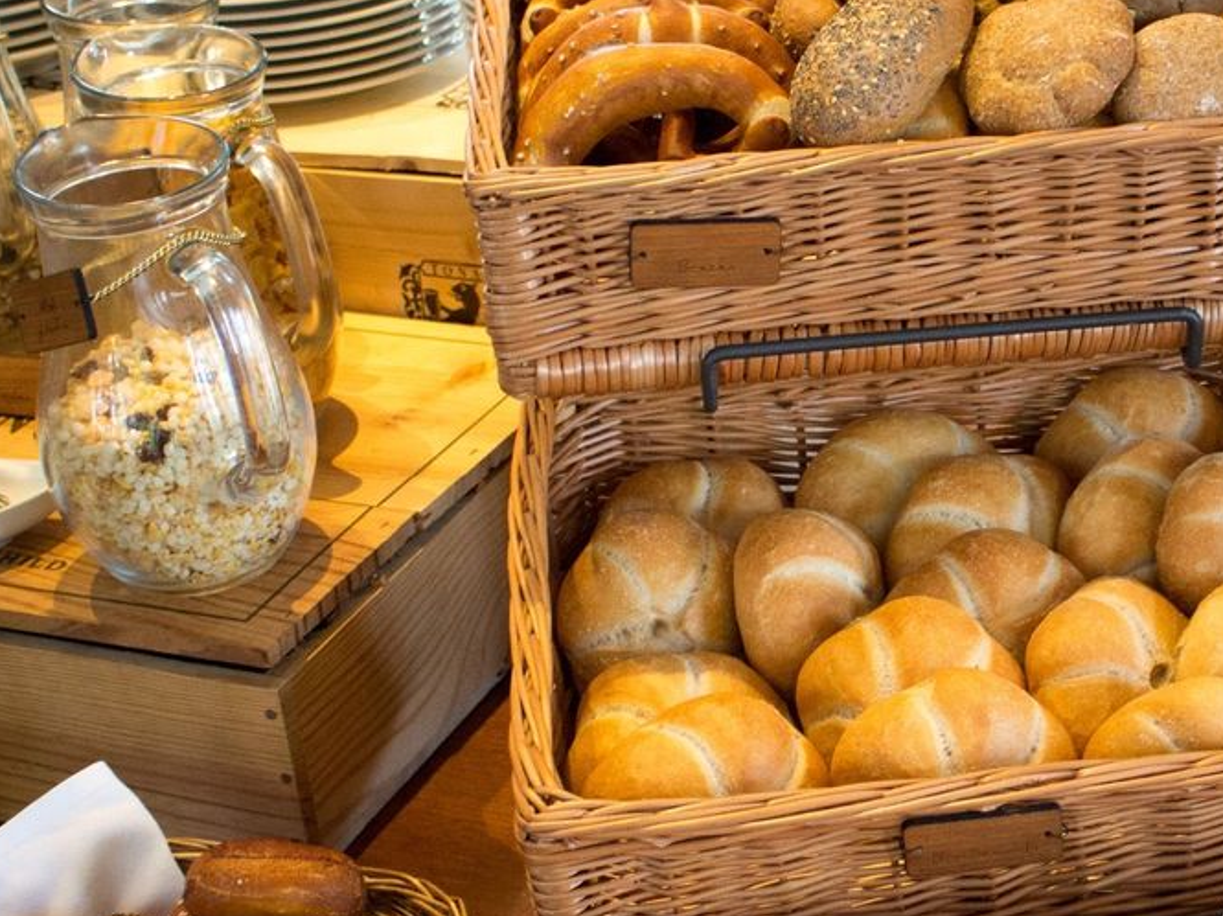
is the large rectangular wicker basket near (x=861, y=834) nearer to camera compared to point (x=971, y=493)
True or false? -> True.
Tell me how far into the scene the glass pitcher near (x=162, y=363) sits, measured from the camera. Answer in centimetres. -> 146.7 cm.
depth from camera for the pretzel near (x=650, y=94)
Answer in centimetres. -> 144.5 cm.
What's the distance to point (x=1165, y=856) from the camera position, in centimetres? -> 137.8 cm.
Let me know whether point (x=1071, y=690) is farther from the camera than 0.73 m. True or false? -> True.
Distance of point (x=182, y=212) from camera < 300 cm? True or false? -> True.
